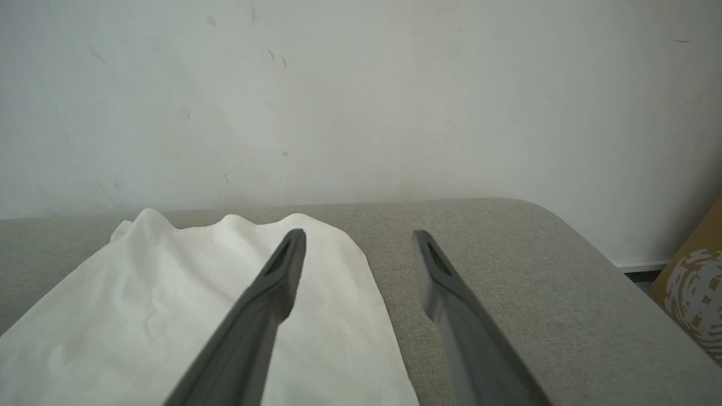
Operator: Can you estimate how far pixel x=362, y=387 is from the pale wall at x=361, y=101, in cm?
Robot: 40.6 centimeters or so.
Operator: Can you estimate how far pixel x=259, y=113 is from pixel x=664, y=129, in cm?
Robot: 75.5 centimeters or so.
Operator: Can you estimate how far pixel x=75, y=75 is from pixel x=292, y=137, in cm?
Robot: 36.3 centimeters or so.
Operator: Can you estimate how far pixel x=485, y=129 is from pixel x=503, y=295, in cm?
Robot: 33.1 centimeters or so.
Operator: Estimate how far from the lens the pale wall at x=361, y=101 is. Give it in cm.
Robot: 46.8 centimeters, roughly.
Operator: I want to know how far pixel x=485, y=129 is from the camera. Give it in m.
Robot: I'd estimate 0.499 meters.
